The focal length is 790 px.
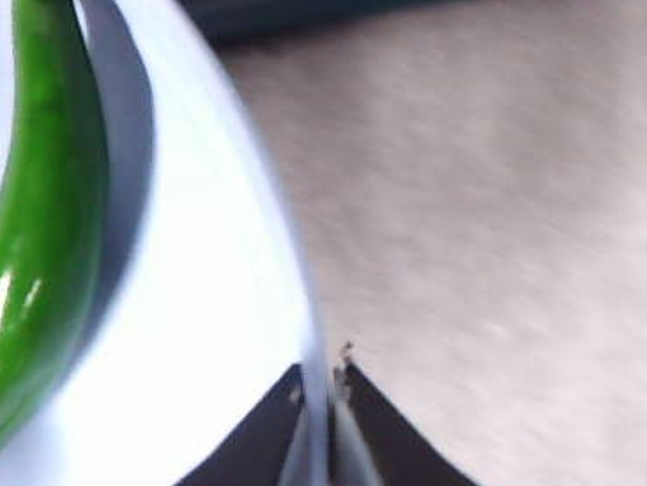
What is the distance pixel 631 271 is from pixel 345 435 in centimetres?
11.8

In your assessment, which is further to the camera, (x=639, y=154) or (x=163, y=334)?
(x=639, y=154)

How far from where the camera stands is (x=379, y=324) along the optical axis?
0.232 m

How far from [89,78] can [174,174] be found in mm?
23

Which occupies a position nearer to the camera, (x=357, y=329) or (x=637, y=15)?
(x=637, y=15)

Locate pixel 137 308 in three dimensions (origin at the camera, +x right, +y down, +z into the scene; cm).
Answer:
(-3.7, 1.3, 15.7)

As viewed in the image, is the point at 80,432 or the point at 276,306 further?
the point at 80,432

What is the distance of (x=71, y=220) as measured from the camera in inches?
5.77

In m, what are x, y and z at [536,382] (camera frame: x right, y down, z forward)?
(0.057, 0.037, 0.213)

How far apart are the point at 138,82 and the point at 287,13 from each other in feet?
0.318

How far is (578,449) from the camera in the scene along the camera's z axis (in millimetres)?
210

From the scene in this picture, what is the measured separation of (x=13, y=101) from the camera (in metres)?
0.157

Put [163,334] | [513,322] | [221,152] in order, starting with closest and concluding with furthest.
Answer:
1. [221,152]
2. [163,334]
3. [513,322]

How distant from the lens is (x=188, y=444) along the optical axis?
0.156 metres

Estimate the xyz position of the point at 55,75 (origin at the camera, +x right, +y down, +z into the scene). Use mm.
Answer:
(-47, -30, 140)

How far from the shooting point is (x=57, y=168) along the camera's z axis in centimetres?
14.3

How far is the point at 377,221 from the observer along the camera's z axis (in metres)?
0.228

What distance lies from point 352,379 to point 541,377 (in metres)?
0.106

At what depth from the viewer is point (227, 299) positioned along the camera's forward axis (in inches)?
5.66

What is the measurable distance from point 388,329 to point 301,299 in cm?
11.8

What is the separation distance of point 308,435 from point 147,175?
60mm

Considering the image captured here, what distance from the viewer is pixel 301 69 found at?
0.763 ft

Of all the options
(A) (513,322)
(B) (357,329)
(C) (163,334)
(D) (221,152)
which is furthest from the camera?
(B) (357,329)
